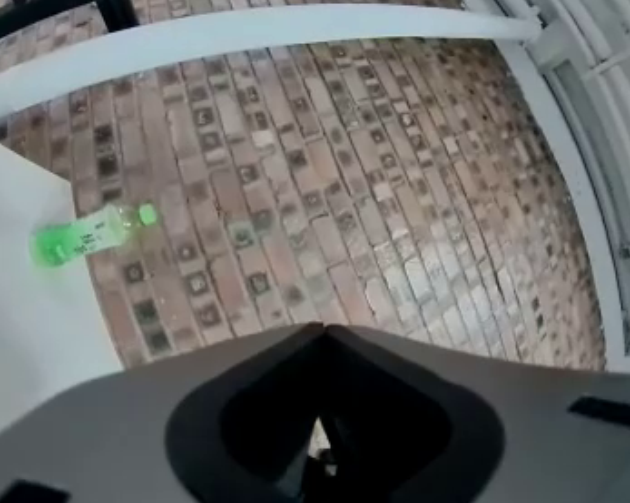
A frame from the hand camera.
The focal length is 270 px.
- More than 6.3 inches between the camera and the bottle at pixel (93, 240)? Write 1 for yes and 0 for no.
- 1
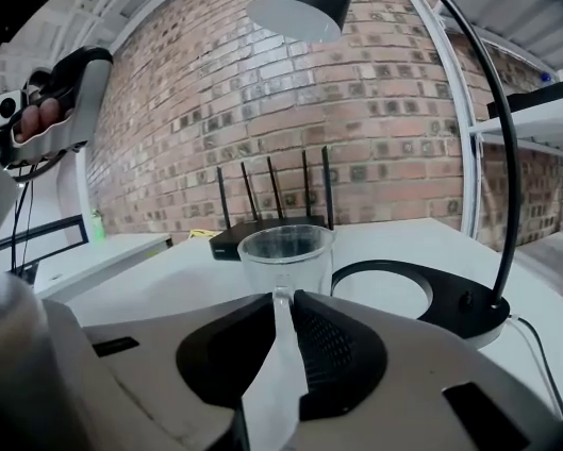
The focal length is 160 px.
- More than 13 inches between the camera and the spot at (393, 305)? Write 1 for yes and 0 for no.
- 0
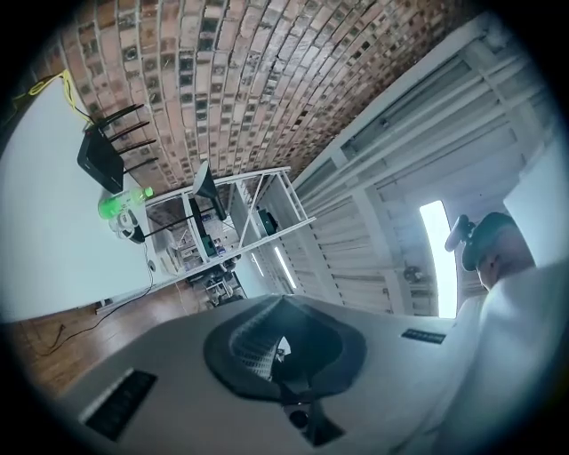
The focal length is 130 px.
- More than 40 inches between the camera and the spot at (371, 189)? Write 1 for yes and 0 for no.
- 1
